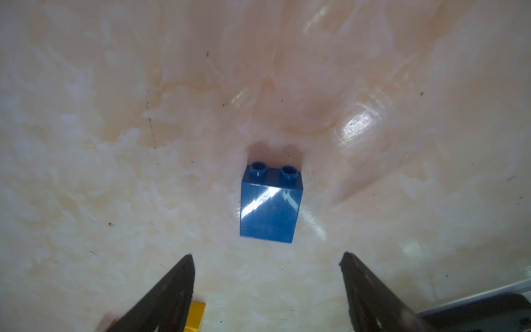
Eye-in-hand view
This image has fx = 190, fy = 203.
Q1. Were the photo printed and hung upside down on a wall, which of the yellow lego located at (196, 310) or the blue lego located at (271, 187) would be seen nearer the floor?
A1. The blue lego.

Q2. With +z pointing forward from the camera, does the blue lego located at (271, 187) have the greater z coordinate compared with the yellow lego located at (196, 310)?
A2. No.

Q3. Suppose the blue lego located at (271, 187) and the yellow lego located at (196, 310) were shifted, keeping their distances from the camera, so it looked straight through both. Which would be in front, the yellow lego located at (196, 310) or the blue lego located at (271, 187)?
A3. The blue lego.

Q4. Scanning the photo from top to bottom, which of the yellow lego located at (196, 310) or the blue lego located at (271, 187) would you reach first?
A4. The blue lego.

